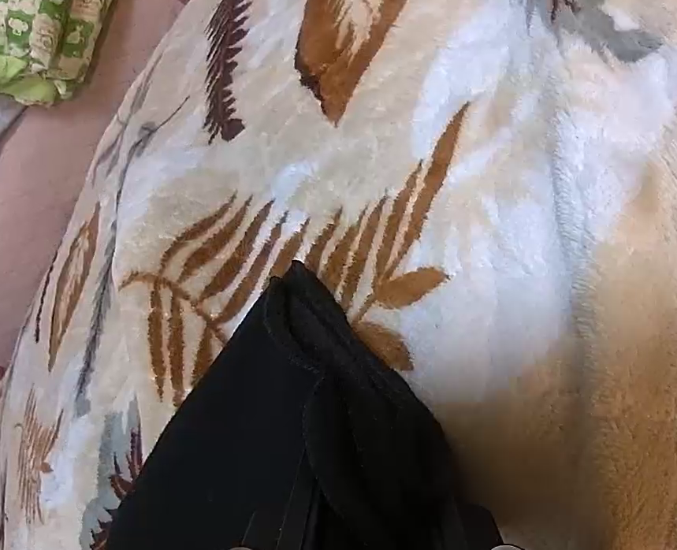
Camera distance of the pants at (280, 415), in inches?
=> 5.5
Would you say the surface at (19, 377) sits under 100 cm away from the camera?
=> yep
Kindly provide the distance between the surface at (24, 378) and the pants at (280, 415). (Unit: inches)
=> 19.2
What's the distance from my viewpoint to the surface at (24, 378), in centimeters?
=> 47.3
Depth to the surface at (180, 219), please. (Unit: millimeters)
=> 230
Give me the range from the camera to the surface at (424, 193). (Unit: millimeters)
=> 149
